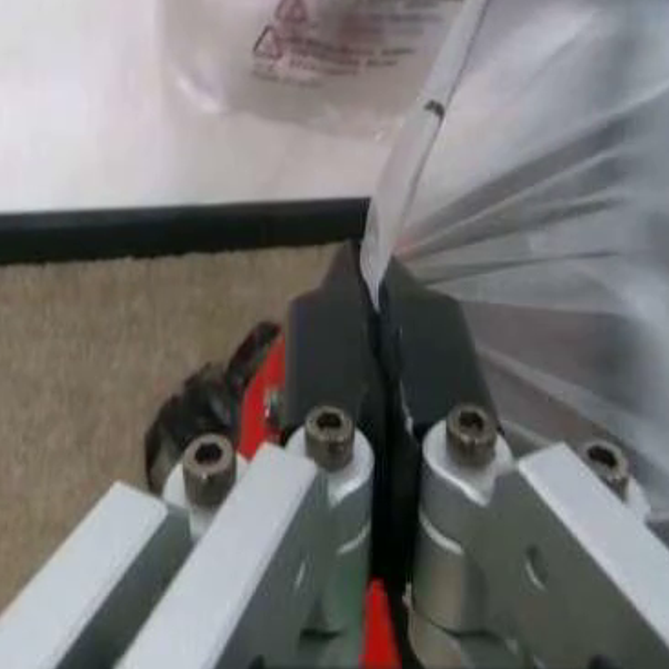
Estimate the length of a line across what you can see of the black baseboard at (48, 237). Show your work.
Actual size ≈ 4.1 cm
Edges: (47, 214), (49, 261)
Size in the image = sqrt((49 - 47)^2 + (261 - 214)^2) = 47 px
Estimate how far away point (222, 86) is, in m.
0.389
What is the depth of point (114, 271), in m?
0.547
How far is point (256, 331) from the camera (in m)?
0.561
